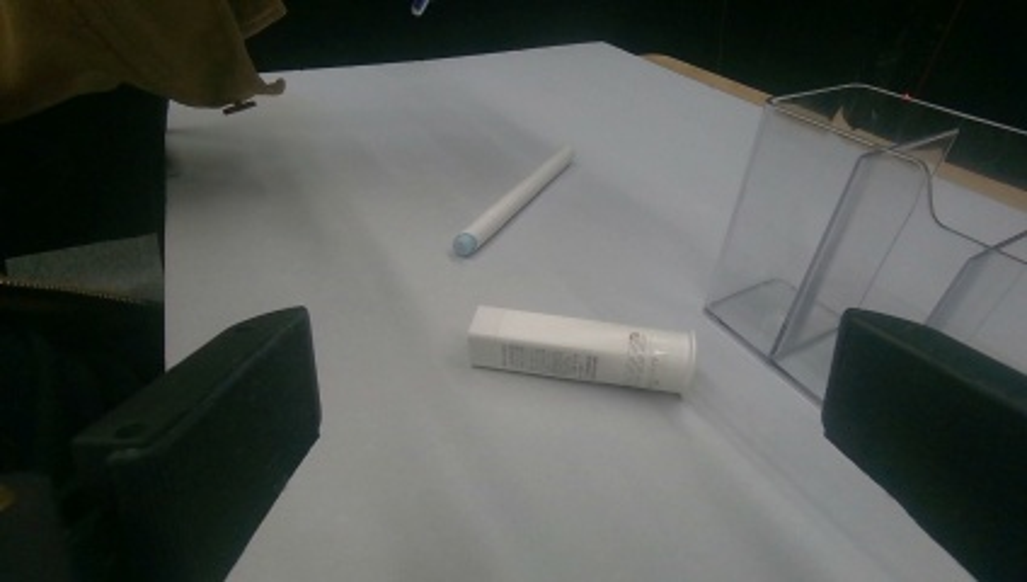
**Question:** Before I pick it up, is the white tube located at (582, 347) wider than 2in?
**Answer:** nope

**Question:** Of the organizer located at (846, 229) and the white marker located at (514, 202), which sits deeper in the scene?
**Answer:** the white marker

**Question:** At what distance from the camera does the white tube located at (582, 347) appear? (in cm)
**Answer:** about 20.4cm

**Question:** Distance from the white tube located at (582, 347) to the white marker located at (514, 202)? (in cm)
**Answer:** about 13.8cm

